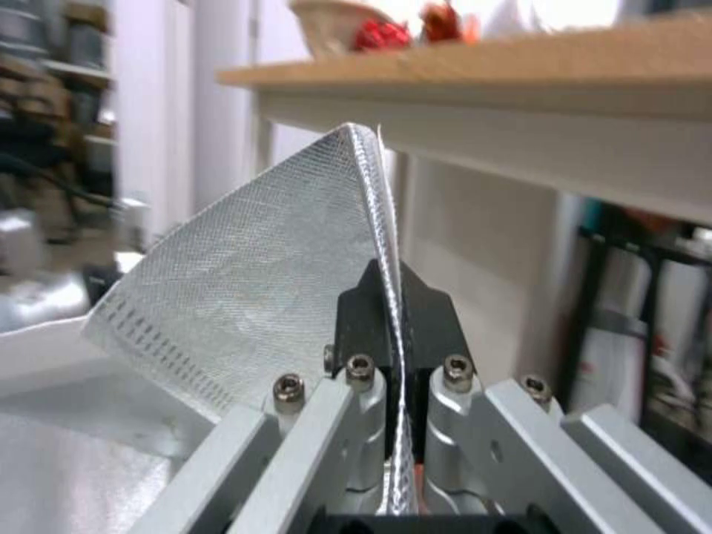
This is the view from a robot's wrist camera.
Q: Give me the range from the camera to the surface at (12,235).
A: The camera is 19.6 inches from the surface at (12,235).
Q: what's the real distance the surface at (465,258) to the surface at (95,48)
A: Around 87.7 inches.
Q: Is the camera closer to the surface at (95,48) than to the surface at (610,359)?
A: no
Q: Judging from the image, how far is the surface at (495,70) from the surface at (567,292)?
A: About 37.9 inches.
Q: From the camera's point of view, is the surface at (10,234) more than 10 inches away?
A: yes
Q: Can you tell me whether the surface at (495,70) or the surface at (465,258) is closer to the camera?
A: It looks like the surface at (495,70) is nearer.
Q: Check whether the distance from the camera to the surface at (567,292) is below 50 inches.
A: yes
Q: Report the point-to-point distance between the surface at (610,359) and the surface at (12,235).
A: It's about 50.8 inches.
